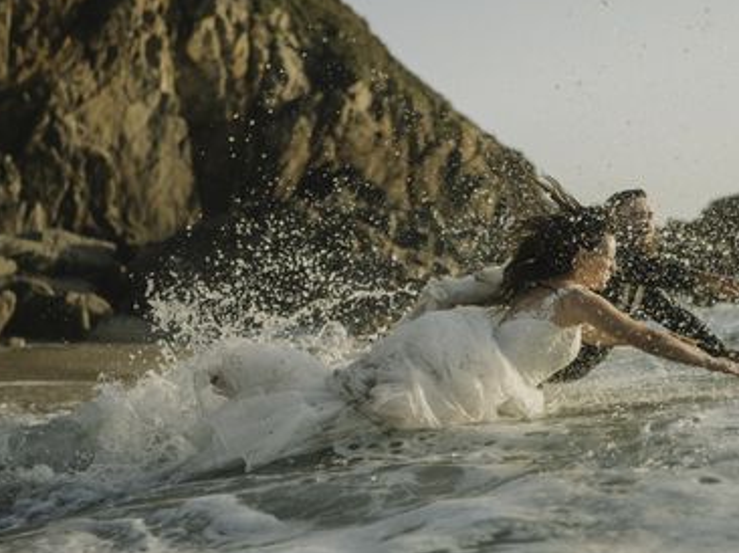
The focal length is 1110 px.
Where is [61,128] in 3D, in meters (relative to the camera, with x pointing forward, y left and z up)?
(23.80, 6.41, 3.10)

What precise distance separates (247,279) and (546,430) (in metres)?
18.4

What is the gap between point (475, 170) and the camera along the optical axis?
31.7m

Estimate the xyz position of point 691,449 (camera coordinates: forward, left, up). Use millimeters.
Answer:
(4395, -1294, -694)

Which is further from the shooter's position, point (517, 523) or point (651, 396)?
point (651, 396)

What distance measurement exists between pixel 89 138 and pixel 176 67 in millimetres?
3219

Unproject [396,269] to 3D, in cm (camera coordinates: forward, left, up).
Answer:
(2443, -61, 16)

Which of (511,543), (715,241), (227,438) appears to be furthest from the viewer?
(715,241)

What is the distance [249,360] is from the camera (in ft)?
19.6

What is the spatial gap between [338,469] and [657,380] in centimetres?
386

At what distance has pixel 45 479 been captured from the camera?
5170 mm

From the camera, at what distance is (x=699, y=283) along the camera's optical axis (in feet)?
25.1

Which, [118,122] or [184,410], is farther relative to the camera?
[118,122]

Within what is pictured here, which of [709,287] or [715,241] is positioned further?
[715,241]

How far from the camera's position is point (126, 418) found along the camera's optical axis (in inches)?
233

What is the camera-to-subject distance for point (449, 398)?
224 inches

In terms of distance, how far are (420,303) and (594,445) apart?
6.48 ft

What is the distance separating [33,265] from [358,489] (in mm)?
17075

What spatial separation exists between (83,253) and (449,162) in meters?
12.6

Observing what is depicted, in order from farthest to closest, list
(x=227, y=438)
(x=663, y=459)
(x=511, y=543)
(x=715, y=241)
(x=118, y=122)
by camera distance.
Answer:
(x=715, y=241), (x=118, y=122), (x=227, y=438), (x=663, y=459), (x=511, y=543)

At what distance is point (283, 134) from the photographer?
27517 millimetres

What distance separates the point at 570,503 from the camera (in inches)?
141

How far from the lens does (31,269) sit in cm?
2019
